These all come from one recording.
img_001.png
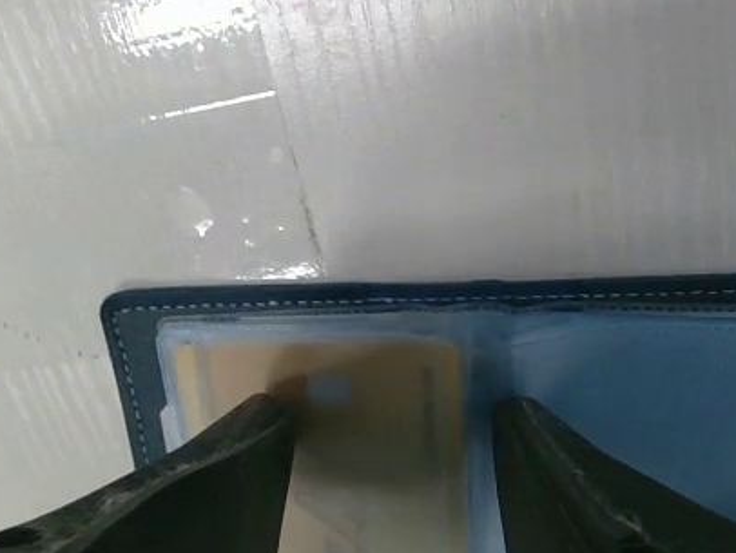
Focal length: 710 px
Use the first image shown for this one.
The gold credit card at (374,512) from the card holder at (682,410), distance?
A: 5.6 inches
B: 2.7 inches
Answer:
B: 2.7 inches
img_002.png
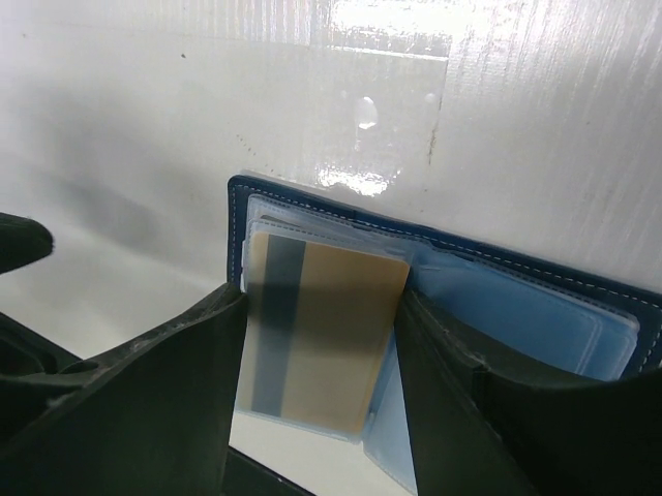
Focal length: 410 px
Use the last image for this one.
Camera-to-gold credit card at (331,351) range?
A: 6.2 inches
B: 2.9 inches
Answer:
A: 6.2 inches
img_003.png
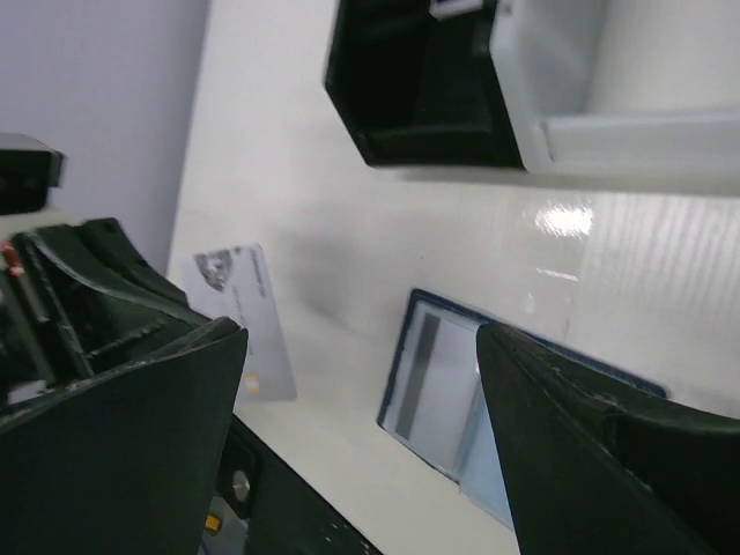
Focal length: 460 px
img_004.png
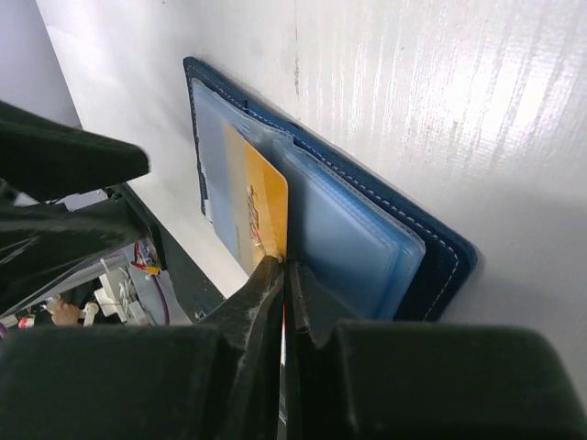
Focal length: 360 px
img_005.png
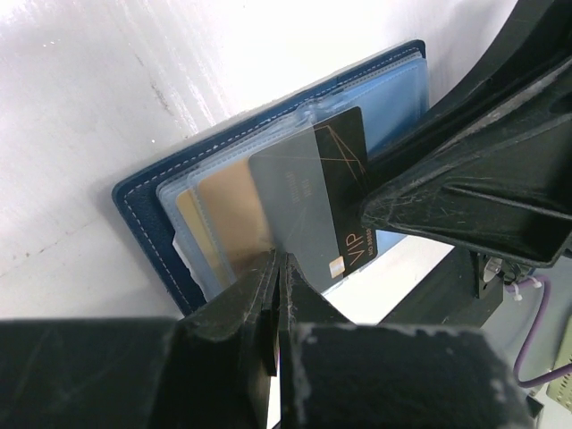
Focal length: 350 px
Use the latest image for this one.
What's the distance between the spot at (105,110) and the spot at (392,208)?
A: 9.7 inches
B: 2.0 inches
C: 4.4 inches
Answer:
C: 4.4 inches
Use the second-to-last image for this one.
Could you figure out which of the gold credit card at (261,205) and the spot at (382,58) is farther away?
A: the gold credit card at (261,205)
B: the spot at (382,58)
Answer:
A: the gold credit card at (261,205)
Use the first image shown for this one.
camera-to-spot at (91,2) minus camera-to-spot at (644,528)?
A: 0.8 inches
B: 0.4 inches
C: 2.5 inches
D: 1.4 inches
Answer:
C: 2.5 inches
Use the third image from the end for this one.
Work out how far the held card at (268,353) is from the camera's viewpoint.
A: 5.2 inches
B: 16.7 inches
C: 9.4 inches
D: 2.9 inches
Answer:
C: 9.4 inches
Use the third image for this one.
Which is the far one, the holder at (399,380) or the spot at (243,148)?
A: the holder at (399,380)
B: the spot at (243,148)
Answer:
B: the spot at (243,148)
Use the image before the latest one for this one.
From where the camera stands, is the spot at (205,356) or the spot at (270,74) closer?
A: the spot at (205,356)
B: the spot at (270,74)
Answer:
A: the spot at (205,356)
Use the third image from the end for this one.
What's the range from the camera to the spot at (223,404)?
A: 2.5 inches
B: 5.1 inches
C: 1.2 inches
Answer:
B: 5.1 inches
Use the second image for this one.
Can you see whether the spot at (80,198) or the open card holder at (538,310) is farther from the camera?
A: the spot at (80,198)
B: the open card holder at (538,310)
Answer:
A: the spot at (80,198)
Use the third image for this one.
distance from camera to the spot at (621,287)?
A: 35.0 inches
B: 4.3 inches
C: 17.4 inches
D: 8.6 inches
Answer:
D: 8.6 inches
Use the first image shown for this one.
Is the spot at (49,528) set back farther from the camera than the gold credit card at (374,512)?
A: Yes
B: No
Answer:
B: No
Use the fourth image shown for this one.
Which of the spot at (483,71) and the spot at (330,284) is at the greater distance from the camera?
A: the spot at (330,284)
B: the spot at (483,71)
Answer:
A: the spot at (330,284)
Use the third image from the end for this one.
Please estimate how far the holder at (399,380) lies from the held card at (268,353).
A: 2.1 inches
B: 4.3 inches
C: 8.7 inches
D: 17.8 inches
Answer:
B: 4.3 inches
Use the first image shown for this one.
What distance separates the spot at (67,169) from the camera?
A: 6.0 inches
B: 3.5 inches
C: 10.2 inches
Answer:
A: 6.0 inches
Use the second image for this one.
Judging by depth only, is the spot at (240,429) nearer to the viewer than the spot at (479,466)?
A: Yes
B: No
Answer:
B: No
